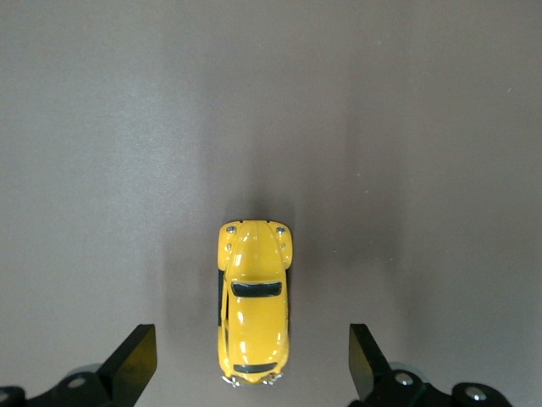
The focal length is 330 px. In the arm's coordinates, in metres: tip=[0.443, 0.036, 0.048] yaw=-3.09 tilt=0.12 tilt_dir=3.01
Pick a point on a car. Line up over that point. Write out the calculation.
Car: at (253, 304)
Spot straight below the gripper: (250, 308)
Offset right in the image ≈ 0.002 m
Offset up in the image ≈ 0.002 m
Image right, in the arm's axes = (cos(yaw), sin(yaw)) = (cos(-3.09), sin(-3.09)) = (-0.999, -0.052)
Image up, in the arm's axes = (-sin(yaw), cos(yaw)) = (0.052, -0.999)
Move = offset right × image right + offset up × image up = 0.002 × (-0.999, -0.052) + 0.002 × (0.052, -0.999) = (-0.002, -0.002) m
Target = tip + move = (0.443, 0.036) + (-0.002, -0.002) = (0.441, 0.034) m
Length of the move = √((-0.002)² + (-0.002)²) = 0.003 m
Lined up before moving (within 0.02 m)? 0.003 < 0.02, so yes
